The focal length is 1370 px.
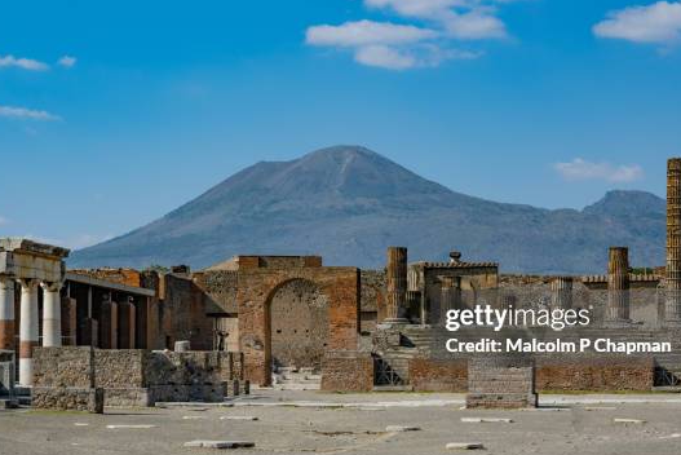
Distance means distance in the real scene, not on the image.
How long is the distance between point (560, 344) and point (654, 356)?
8.35ft

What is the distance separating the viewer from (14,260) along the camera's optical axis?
31.1 meters

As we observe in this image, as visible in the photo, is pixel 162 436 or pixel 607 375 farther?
pixel 607 375

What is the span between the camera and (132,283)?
54.2m

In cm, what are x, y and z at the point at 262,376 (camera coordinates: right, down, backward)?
(-271, 522, -4796)

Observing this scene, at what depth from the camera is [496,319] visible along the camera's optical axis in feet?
136

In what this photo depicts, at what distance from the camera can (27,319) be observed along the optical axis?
1246 inches

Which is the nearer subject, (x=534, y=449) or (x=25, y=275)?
(x=534, y=449)

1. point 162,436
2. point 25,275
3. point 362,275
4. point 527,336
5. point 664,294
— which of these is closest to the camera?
point 162,436

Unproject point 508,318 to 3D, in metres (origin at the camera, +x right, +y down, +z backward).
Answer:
(5.21, 2.82, -42.47)

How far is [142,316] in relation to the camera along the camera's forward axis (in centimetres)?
5424

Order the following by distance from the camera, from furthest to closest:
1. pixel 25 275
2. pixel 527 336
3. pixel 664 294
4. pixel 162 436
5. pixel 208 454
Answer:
1. pixel 664 294
2. pixel 527 336
3. pixel 25 275
4. pixel 162 436
5. pixel 208 454

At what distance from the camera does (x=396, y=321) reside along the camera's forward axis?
4639 centimetres

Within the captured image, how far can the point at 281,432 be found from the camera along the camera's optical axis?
800 inches

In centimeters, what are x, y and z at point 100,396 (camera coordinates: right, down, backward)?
(-411, 288, -2349)

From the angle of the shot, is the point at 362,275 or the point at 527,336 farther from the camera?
the point at 362,275

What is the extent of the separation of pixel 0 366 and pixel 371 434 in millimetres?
8907

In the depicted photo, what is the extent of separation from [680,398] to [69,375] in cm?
1491

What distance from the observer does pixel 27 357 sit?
31.4 meters

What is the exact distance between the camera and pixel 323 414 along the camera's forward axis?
25491mm

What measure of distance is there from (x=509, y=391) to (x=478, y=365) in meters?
1.26

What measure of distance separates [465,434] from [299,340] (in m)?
42.9

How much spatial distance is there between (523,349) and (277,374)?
62.9 ft
